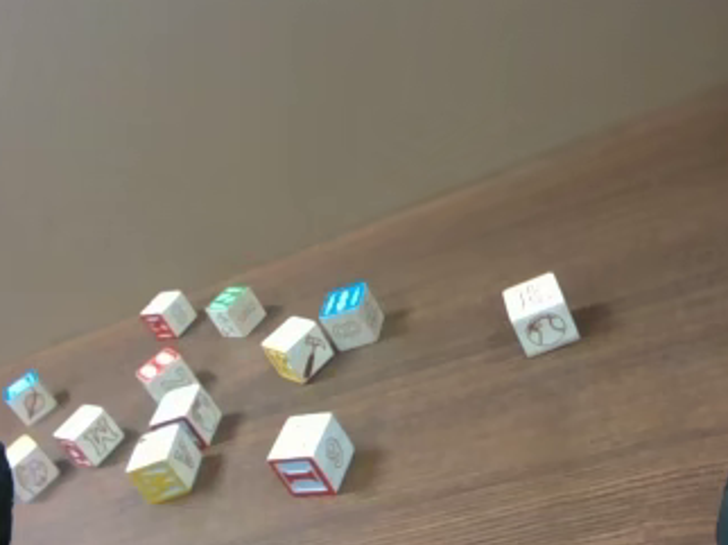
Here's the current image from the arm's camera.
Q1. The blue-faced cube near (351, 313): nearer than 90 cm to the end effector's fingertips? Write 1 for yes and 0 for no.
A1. 1

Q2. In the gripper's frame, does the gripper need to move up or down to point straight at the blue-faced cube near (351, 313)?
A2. Down

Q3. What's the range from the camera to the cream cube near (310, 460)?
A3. About 36.5 cm

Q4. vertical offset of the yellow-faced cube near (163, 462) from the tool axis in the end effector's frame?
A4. Down 23.1 cm

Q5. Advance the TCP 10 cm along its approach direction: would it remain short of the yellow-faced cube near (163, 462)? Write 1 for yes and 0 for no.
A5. 1

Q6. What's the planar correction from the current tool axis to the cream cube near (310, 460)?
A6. Left 2.9 cm, down 18.8 cm

